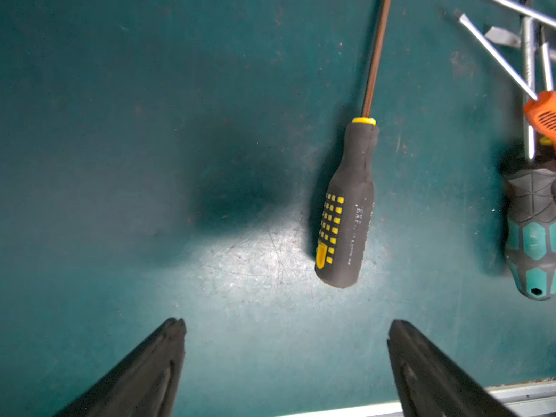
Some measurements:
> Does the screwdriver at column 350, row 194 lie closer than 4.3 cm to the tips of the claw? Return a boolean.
False
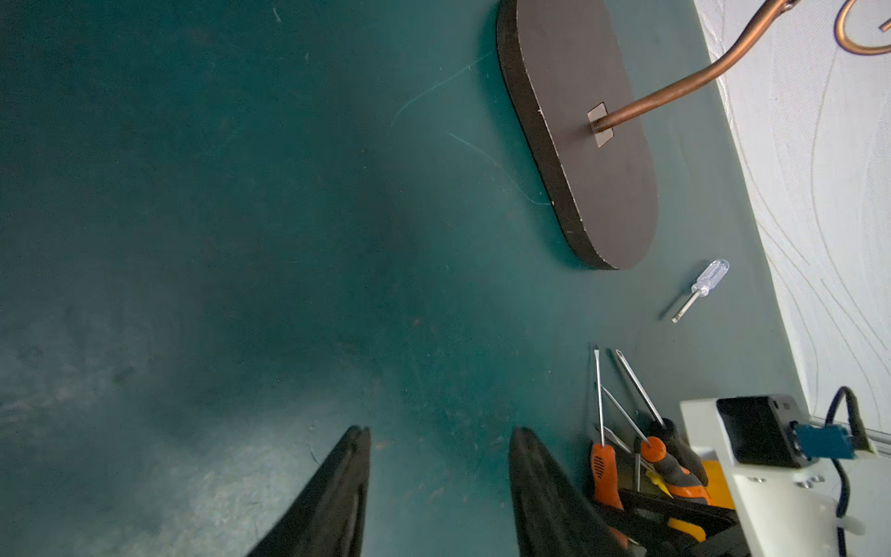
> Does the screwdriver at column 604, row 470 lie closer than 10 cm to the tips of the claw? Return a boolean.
False
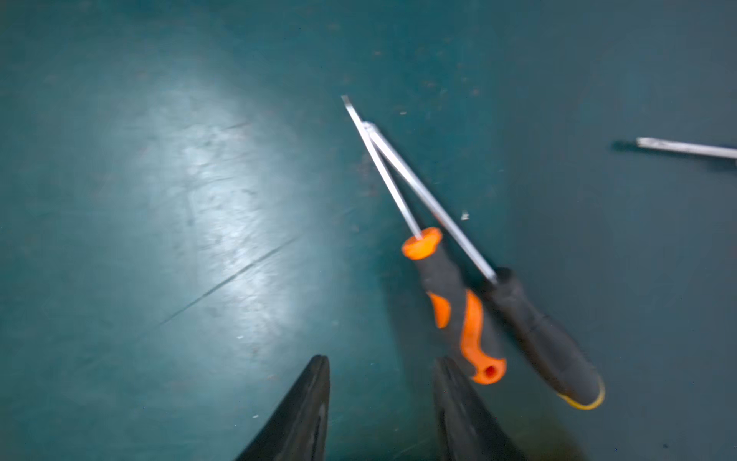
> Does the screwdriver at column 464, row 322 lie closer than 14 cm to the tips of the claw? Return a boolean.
True
